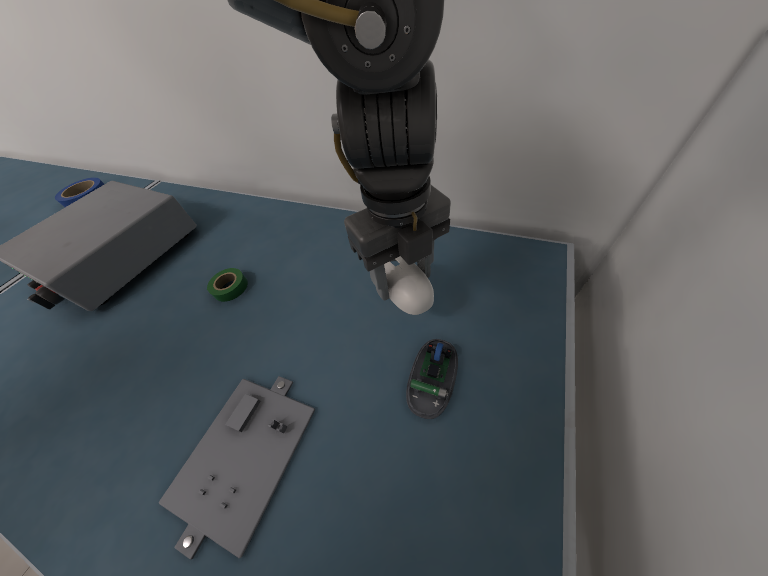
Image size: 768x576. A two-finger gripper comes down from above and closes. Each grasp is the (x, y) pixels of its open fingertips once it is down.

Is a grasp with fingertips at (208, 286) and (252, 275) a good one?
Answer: Yes

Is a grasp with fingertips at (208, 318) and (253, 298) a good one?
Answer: No

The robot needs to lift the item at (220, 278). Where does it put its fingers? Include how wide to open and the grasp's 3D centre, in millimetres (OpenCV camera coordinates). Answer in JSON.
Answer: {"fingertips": [[208, 301], [249, 273]], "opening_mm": 82, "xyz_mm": [-278, -2, 505]}

